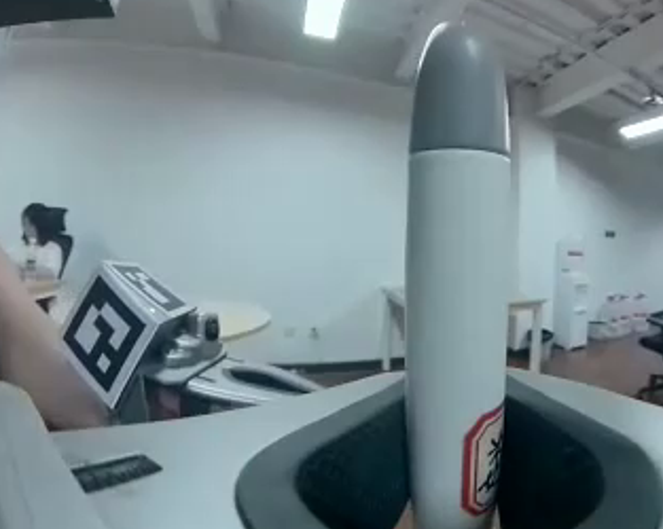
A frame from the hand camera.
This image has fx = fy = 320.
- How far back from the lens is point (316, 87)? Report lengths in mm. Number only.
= 2946
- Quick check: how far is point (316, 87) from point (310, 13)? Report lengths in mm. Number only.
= 1206
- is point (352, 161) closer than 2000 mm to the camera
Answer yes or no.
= No
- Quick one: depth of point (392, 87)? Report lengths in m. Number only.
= 2.998
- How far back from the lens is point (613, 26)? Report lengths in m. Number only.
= 1.543
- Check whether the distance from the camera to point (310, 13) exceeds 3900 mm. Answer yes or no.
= No
